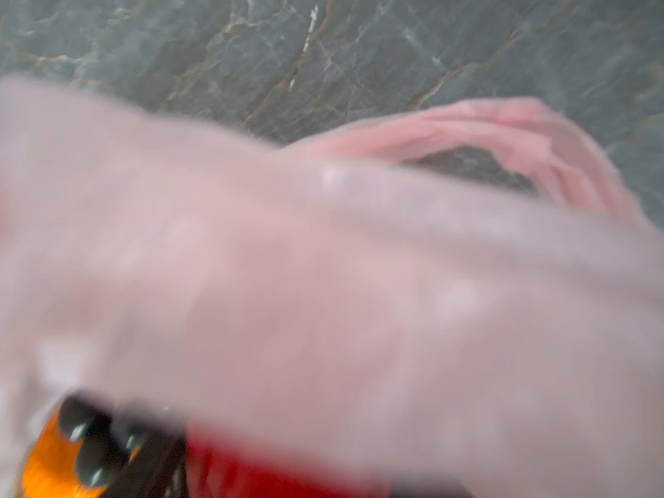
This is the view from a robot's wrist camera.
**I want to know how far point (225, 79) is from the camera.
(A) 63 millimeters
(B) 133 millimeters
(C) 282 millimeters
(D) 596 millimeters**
B

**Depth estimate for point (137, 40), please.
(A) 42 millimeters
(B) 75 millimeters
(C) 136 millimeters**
C

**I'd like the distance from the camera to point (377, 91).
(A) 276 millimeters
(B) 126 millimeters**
B

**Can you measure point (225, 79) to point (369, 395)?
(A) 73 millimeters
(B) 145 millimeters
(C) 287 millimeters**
B

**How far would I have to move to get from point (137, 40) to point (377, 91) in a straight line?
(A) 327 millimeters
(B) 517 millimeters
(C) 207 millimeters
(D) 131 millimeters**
D

